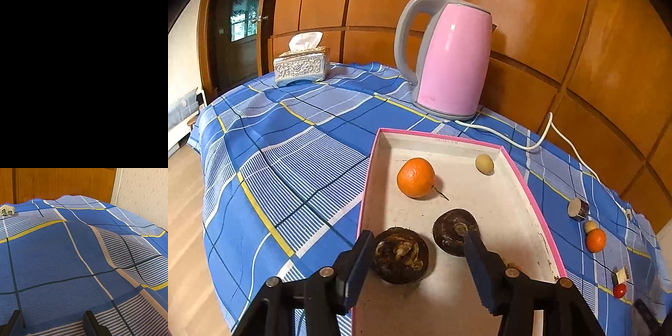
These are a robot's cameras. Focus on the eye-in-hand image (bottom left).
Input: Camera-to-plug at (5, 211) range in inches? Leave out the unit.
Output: 10.3
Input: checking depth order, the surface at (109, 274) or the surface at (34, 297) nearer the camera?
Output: surface at (34, 297)
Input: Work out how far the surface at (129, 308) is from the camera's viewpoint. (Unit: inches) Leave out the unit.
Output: 5.4
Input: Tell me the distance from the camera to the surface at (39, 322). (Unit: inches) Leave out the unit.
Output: 4.1
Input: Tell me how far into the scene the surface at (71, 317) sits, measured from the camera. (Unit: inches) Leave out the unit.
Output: 4.6
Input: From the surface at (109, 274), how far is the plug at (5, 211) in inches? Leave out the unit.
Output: 10.0
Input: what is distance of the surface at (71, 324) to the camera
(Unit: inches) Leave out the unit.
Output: 4.3
